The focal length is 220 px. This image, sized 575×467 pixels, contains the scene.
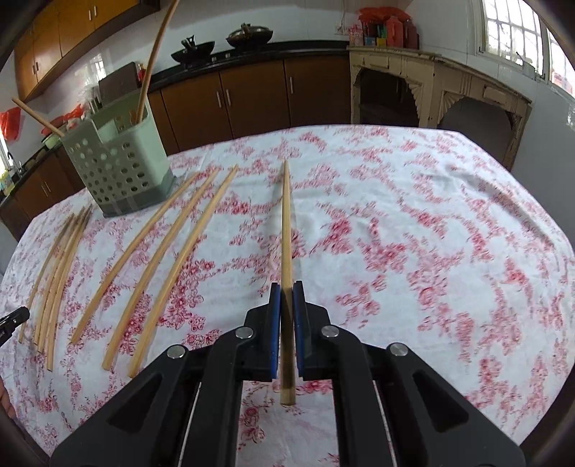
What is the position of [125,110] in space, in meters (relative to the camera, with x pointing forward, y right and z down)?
(0.195, -0.209, -0.159)

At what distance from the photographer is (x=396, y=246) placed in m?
0.171

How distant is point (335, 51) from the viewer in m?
0.961

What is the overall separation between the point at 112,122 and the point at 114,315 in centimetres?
23.8

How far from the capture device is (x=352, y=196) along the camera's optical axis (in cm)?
22.2

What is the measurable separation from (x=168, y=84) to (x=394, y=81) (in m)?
1.429

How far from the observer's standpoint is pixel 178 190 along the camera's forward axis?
0.254 meters

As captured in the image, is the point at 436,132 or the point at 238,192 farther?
the point at 436,132

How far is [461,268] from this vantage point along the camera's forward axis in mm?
146

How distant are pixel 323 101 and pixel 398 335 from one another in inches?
55.91

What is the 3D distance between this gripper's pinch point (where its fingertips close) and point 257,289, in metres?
0.036

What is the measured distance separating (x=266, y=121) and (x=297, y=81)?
1.058 feet

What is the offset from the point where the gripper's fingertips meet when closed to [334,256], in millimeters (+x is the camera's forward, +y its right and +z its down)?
(42, 36, -18)

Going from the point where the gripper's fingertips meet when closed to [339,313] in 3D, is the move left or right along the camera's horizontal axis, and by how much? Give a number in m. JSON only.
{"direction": "right", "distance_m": 0.034}

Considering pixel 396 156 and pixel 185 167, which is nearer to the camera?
pixel 396 156

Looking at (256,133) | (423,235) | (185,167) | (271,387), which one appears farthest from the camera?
(256,133)

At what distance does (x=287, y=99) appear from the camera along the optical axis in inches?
46.22

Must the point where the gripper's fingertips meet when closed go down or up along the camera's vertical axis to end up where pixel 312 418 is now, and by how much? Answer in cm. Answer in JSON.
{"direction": "down", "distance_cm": 6.9}

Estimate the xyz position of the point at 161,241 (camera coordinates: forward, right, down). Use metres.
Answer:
(0.200, -0.128, 0.008)

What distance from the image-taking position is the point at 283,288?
126mm

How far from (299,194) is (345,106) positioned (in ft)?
4.396

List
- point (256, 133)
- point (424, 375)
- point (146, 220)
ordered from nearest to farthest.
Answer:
point (424, 375) → point (146, 220) → point (256, 133)

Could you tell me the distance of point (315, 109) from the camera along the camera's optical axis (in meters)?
1.247

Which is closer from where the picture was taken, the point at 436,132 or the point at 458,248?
the point at 458,248

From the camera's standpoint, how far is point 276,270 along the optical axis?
0.547ft

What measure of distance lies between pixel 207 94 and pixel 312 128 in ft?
3.556

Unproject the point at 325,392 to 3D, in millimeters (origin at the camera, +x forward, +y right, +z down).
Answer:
(104, 22, 92)
